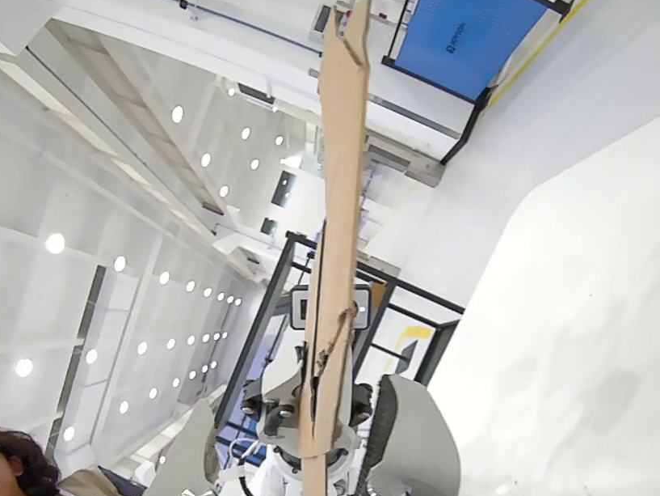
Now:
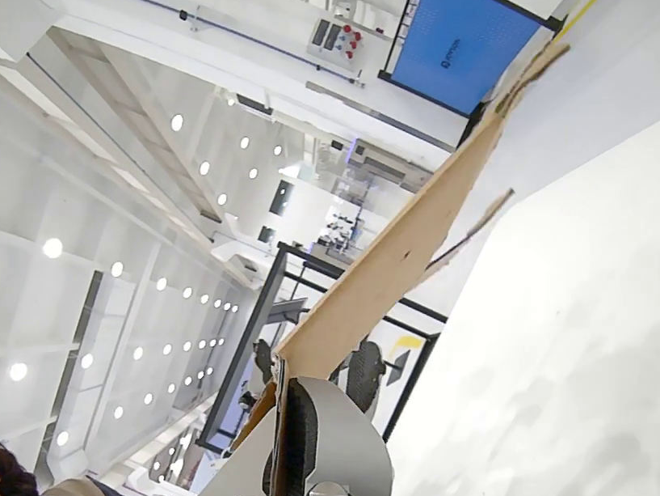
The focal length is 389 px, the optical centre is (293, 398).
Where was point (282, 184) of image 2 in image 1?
[284, 174]
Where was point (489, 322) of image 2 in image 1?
[510, 309]
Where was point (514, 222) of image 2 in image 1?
[533, 206]
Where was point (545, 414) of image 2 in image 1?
[577, 402]
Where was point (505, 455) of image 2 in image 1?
[533, 445]
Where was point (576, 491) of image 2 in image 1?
[614, 480]
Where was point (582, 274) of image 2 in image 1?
[611, 258]
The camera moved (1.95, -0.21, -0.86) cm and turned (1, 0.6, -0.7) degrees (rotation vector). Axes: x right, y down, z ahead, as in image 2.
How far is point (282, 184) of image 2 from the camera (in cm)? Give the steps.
In image 1: (284, 174)
Lens distortion: small
Corrected for the turn = (284, 174) rotated by (-1, -0.6, 0.7) degrees = (283, 183)
Disparity in x = 283 - 282 = 1 px, too small to triangulate
Depth by eye ≈ 536.5 cm
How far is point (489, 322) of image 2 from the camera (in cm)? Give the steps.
In image 1: (510, 309)
Lens distortion: too large to triangulate
Depth by eye ≈ 51.0 cm
